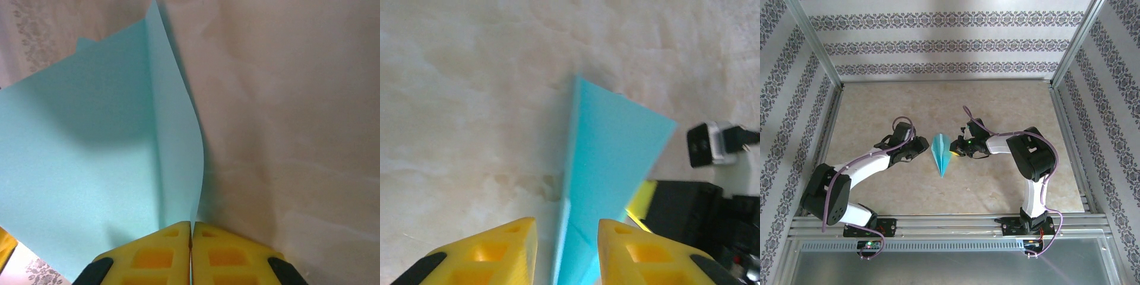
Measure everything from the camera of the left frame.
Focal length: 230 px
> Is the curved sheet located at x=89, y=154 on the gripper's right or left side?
left
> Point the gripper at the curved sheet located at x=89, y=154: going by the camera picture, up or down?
up
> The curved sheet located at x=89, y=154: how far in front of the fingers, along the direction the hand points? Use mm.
28 millimetres
